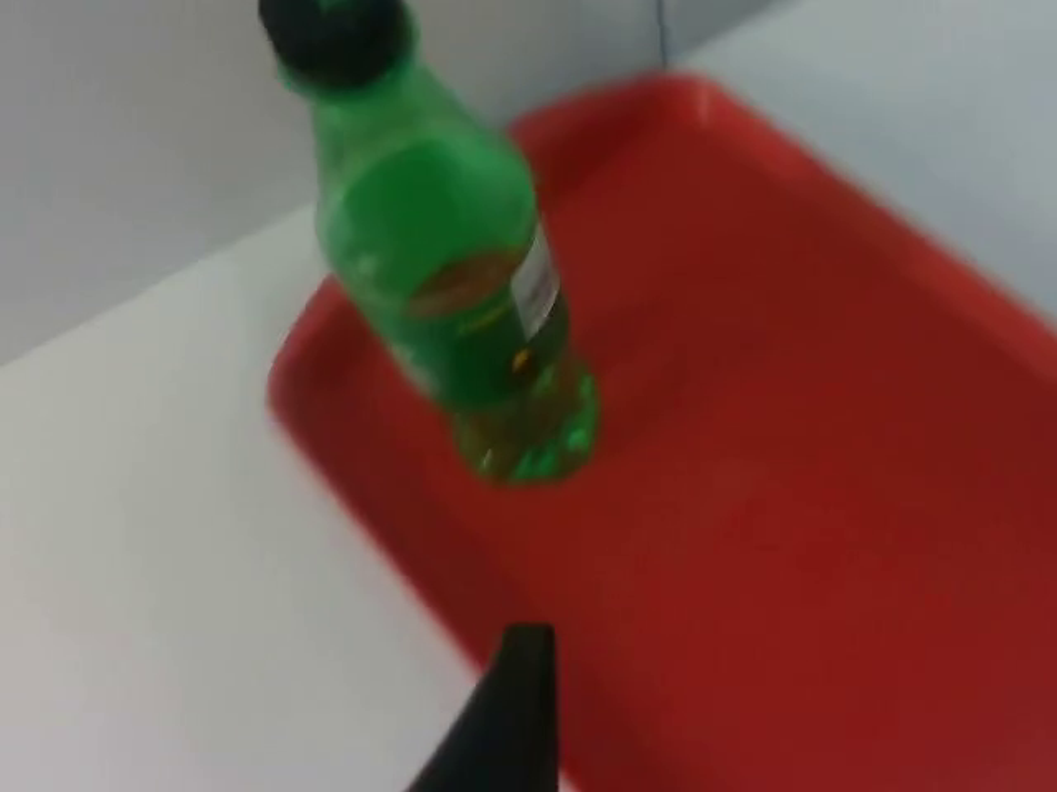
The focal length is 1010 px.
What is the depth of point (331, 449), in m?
0.43
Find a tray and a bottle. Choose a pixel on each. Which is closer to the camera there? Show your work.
Tray: pixel (795, 573), depth ≈ 38.3 cm
Bottle: pixel (426, 215), depth ≈ 25.5 cm
Depths: 25.5 < 38.3
Answer: bottle
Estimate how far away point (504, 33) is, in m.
0.48
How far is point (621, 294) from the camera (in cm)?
44.7
